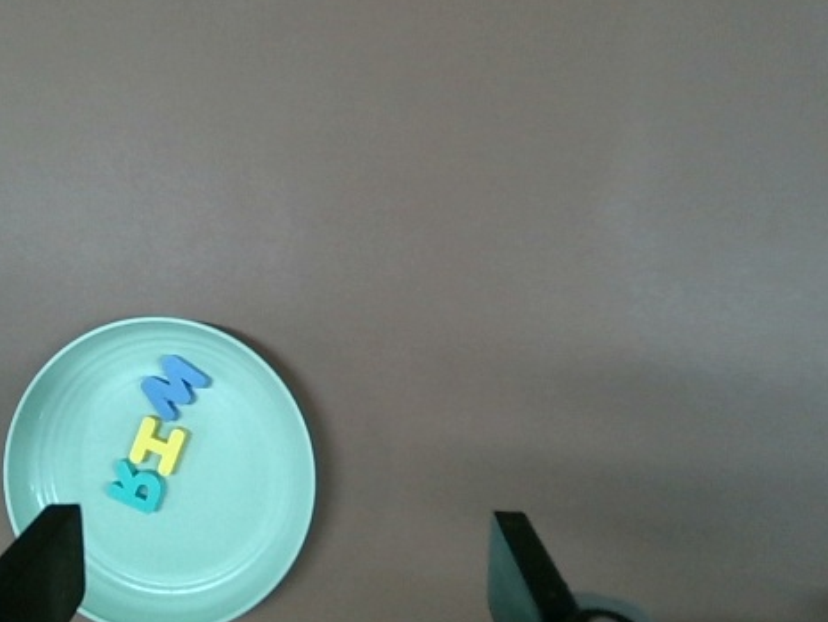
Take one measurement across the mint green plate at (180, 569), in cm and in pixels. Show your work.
Real size ≈ 20.0 cm
Edge pixels: (61, 350), (264, 598)
Size in pixels = √((264 − 61)² + (598 − 350)²) = 320 px
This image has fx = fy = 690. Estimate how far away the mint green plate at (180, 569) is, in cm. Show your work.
Depth = focal length × real size / size in pixels = 690 × 20.0 / 320 = 43.1 cm
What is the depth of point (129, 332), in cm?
44.0
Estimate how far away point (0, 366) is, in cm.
46.4
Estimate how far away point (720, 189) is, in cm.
43.4
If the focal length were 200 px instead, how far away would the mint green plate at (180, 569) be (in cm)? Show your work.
Depth = focal length × real size / size in pixels = 200 × 20.0 / 320 = 12.5 cm
